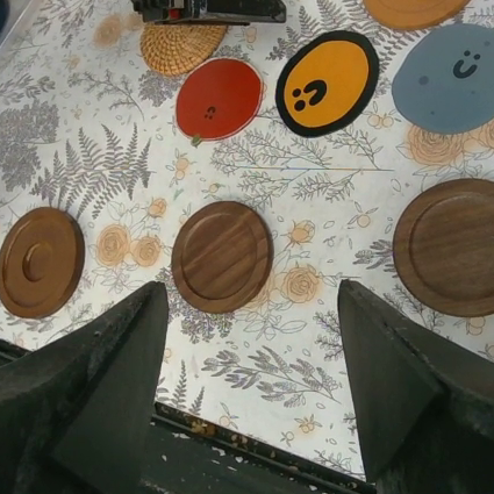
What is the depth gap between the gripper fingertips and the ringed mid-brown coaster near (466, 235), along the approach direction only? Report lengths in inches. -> 4.7 inches
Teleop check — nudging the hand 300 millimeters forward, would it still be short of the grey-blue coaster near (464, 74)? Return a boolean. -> False
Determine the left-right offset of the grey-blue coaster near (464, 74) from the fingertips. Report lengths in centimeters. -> 14.7 centimeters to the right
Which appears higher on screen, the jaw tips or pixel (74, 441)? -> The jaw tips
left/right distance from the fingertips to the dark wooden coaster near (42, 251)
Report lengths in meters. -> 0.206 meters to the left
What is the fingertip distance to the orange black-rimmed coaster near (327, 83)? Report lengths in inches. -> 11.3 inches
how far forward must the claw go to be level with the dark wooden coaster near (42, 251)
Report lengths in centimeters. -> 21.4 centimeters
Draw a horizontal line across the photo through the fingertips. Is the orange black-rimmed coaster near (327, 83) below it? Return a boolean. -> False
